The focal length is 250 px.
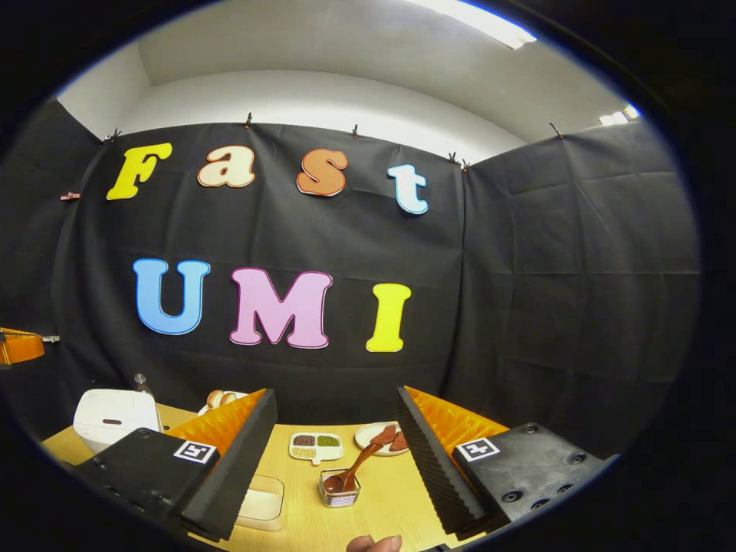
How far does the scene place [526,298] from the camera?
78.9cm

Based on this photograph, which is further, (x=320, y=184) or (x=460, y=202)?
(x=460, y=202)

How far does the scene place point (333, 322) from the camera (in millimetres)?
853

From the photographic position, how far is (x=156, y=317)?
24.84 inches

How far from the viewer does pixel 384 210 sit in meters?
0.990

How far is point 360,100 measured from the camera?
1.151m

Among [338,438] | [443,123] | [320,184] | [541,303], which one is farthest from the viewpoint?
[443,123]

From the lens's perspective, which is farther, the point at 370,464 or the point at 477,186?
the point at 477,186

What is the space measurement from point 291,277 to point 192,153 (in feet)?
2.559

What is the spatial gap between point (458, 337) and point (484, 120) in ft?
6.454

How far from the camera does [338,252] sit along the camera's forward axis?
35.06 inches

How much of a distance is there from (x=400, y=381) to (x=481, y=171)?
120.2 cm

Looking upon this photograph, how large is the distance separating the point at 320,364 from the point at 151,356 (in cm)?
67.8

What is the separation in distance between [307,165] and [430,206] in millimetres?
581

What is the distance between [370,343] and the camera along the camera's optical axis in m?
0.890

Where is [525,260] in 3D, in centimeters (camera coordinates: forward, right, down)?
(82.3, 62.7, -7.3)

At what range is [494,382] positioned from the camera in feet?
2.598

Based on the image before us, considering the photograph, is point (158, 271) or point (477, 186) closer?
point (158, 271)

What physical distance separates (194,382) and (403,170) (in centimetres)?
135.6

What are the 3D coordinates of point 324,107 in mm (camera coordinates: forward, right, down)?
(1072, -203, -1096)

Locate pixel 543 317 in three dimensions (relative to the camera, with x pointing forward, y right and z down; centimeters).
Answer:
(70.3, 64.1, 15.7)

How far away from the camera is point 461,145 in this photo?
4.338ft

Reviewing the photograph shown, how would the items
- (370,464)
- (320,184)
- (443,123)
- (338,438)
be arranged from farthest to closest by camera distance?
(443,123) → (320,184) → (338,438) → (370,464)
